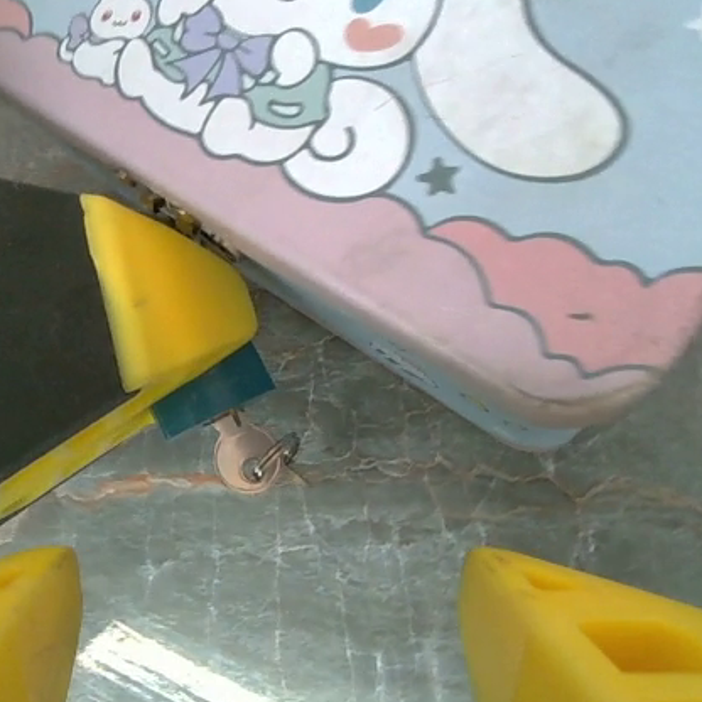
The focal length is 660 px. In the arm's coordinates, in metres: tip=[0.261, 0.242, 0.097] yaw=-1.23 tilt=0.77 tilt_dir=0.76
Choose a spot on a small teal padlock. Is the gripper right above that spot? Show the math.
Small teal padlock: pixel (211, 392)
Where the gripper would land: (390, 538)
Gap right in the picture ≈ -0.021 m
Gap up in the picture ≈ 0.031 m
Picture right, in the arm's axes = (cos(yaw), sin(yaw)) = (cos(-1.23), sin(-1.23)) = (0.334, -0.942)
Picture up, in the arm's axes = (-sin(yaw), cos(yaw)) = (0.942, 0.334)
Move = gap right × picture right + gap up × picture up = -0.021 × (0.334, -0.942) + 0.031 × (0.942, 0.334) = (0.022, 0.030) m
New position = tip + move = (0.261, 0.242) + (0.022, 0.030) = (0.283, 0.272) m
Distance to move = √(0.022² + 0.030²) = 0.037 m
Lined up (within 0.02 m)? 0.037 ≥ 0.02, so no
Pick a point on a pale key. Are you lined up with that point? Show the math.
Pale key: pixel (247, 451)
Where the gripper would land: (390, 538)
Gap right in the picture ≈ -0.018 m
Gap up in the picture ≈ 0.020 m
Picture right, in the arm's axes = (cos(yaw), sin(yaw)) = (cos(-1.23), sin(-1.23)) = (0.334, -0.942)
Picture up, in the arm's axes = (-sin(yaw), cos(yaw)) = (0.942, 0.334)
Move = gap right × picture right + gap up × picture up = -0.018 × (0.334, -0.942) + 0.020 × (0.942, 0.334) = (0.013, 0.024) m
New position = tip + move = (0.261, 0.242) + (0.013, 0.024) = (0.274, 0.266) m
Distance to move = √(0.013² + 0.024²) = 0.027 m
Lined up (within 0.02 m)? 0.027 ≥ 0.02, so no
